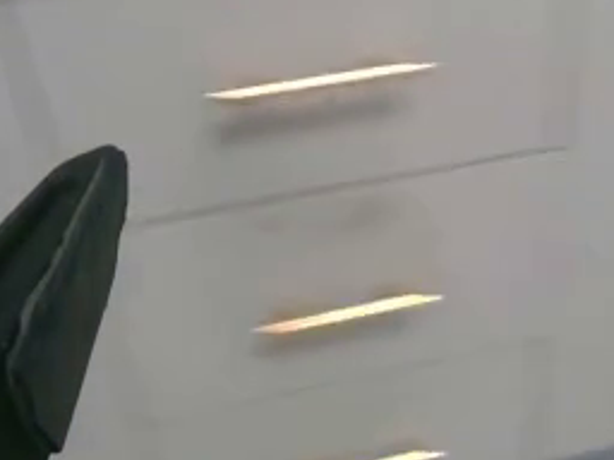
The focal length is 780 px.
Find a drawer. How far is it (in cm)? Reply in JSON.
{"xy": [296, 58], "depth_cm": 56.1}
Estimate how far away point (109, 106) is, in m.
0.55
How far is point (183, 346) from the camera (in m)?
0.68
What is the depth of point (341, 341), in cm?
72.4
